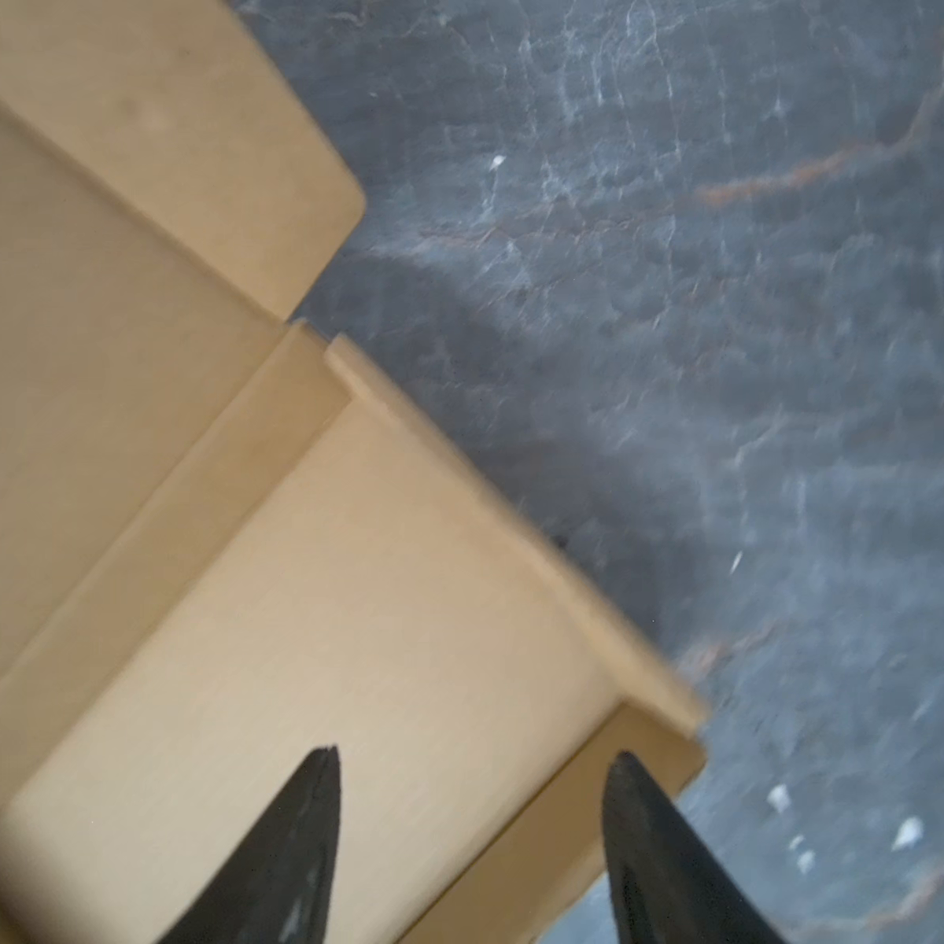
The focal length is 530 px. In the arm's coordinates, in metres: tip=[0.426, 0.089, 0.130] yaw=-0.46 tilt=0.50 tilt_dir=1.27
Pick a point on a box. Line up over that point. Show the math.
Box: at (130, 555)
Where the gripper would land: (492, 615)
Gap right in the image ≈ -0.123 m
Gap up in the image ≈ 0.027 m
Image right, in the arm's axes = (cos(yaw), sin(yaw)) = (cos(-0.46), sin(-0.46)) = (0.896, -0.444)
Image up, in the arm's axes = (-sin(yaw), cos(yaw)) = (0.444, 0.896)
Move = gap right × image right + gap up × image up = -0.123 × (0.896, -0.444) + 0.027 × (0.444, 0.896) = (-0.098, 0.079) m
Target = tip + move = (0.426, 0.089) + (-0.098, 0.079) = (0.328, 0.168) m
Distance to move = √((-0.098)² + 0.079²) = 0.126 m
Lined up before moving (within 0.02 m)? 0.126 ≥ 0.02, so no
